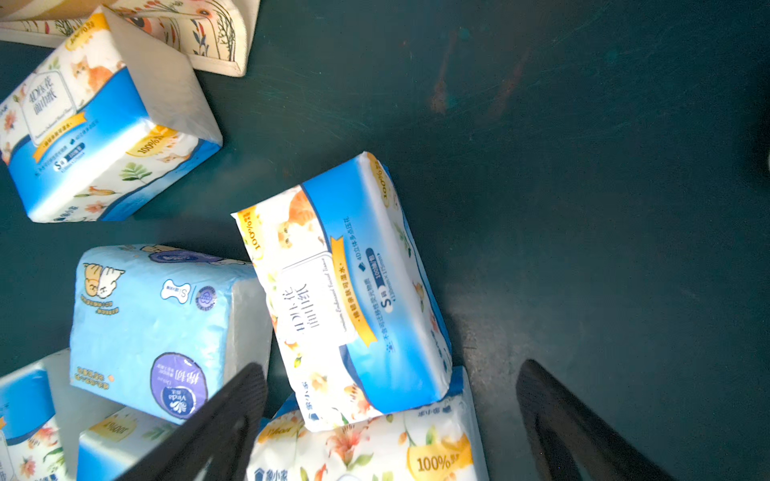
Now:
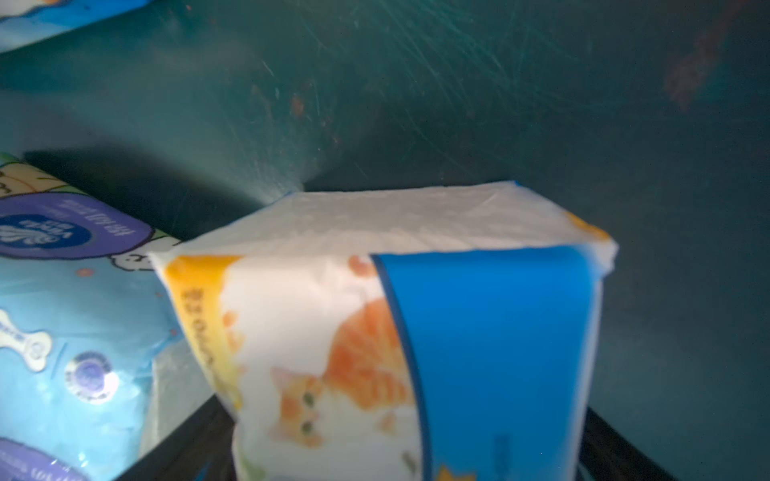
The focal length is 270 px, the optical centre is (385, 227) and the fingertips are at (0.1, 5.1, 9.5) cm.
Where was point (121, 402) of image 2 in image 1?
[219, 308]
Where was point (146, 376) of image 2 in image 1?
[229, 294]
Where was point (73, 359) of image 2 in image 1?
[198, 292]
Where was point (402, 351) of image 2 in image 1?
[309, 201]
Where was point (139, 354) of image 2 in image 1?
[225, 283]
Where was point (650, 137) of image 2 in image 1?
[436, 129]
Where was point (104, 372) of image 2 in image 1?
[211, 293]
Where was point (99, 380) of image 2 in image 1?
[209, 298]
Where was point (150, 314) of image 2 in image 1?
[228, 271]
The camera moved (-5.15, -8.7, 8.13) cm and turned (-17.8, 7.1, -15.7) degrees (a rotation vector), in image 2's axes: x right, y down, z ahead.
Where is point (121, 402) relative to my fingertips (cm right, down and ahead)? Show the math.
In image 1: (219, 308)
Lens distortion: small
With the camera's turn undone = (219, 308) rotated by (17.8, -7.1, 15.7) degrees = (167, 170)
Parallax in y = 170 - 402 = -232 px
Pixels from centre = 170 - 227 = -57 px
Depth = (focal length · move down - pixels from centre · move ahead) / parallax = (270 · (-8.7) - (-57) · 8.13) / (-232) = (-2349 - (-463.41)) / (-232) = -1885.59 / (-232) = 8.1 cm
Right of the camera ≈ -8.0 cm
Down from the camera ≈ 4.9 cm
From the fingertips = (right, down, depth) - fingertips = (-8.0, 4.9, 8.1) - (0.1, 5.1, 9.5) = (-8.1, -0.2, -1.4) cm
Would the fingertips close on that exact spot? no
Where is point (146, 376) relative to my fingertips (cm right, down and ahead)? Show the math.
In image 1: (229, 294)
Lens distortion: small
With the camera's turn undone = (229, 294) rotated by (17.8, -7.1, 15.7) degrees = (180, 159)
Parallax in y = 159 - 376 = -217 px
Pixels from centre = 159 - 227 = -68 px
Depth = (focal length · move down - pixels from centre · move ahead) / parallax = (270 · (-8.7) - (-68) · 8.13) / (-217) = (-2349 - (-552.84)) / (-217) = -1796.16 / (-217) = 8.3 cm
Right of the camera ≈ -7.4 cm
Down from the camera ≈ 4.3 cm
From the fingertips = (right, down, depth) - fingertips = (-7.4, 4.3, 8.3) - (0.1, 5.1, 9.5) = (-7.5, -0.8, -1.2) cm
Would the fingertips close on that exact spot? no
